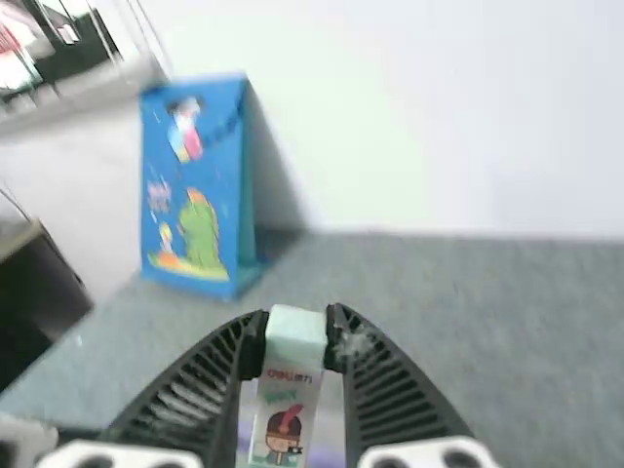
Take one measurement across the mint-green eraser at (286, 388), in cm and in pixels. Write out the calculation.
Physical size ≈ 1.7 cm
Opposite edges: (258, 384), (319, 394)
Size in the image = √((319 - 258)² + (394 - 384)²) = 62 px
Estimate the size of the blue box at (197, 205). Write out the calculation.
Physical size ≈ 27.0 cm
Opposite edges: (190, 81), (202, 292)
Size in the image = √((202 - 190)² + (292 - 81)²) = 211 px
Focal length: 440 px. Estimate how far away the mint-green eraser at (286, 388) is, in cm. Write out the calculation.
Depth = focal length × physical size / size in the image = 440 × 1.7 / 62 = 12.1 cm
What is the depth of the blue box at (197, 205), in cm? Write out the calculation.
Depth = focal length × physical size / size in the image = 440 × 27.0 / 211 = 56.3 cm
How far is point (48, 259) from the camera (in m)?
1.08
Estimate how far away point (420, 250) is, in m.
0.50
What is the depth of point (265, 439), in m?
0.13
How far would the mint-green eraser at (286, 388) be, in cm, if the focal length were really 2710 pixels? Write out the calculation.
Depth = focal length × physical size / size in the image = 2710 × 1.7 / 62 = 74.3 cm
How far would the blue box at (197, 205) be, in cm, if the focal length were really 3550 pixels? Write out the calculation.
Depth = focal length × physical size / size in the image = 3550 × 27.0 / 211 = 454.3 cm
